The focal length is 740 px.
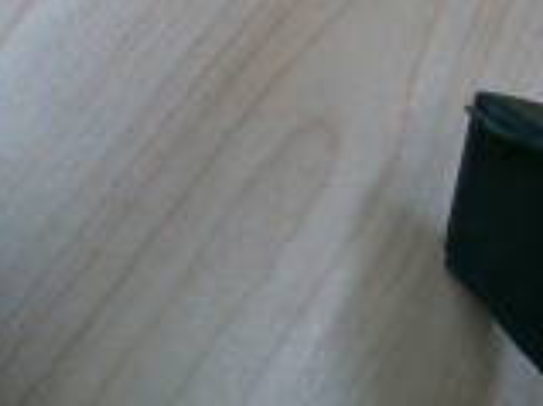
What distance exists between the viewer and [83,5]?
0.382 feet

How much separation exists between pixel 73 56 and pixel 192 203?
0.031 metres

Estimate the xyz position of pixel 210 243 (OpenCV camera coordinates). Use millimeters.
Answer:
(-9, 6, 107)

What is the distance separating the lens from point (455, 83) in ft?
0.407

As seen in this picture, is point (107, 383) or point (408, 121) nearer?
point (107, 383)

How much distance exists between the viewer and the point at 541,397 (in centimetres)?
10.9

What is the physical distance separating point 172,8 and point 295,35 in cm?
2.0

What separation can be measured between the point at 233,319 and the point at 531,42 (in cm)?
6.8

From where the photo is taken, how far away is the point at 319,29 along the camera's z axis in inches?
4.84

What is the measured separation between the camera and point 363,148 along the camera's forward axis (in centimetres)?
11.7

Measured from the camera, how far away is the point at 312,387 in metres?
0.103

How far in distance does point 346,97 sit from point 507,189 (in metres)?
0.036

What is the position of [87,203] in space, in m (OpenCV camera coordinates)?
(-0.027, 0.000, 0.106)

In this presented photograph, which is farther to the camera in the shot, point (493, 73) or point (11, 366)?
point (493, 73)

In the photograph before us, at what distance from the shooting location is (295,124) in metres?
0.116

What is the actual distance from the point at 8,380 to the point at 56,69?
0.048 metres

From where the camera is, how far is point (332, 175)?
11.5 centimetres

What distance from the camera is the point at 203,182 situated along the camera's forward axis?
0.361ft

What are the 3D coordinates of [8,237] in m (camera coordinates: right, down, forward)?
(-0.037, 0.005, 0.102)

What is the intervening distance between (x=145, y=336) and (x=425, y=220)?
4.4 cm

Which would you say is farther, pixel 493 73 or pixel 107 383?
pixel 493 73
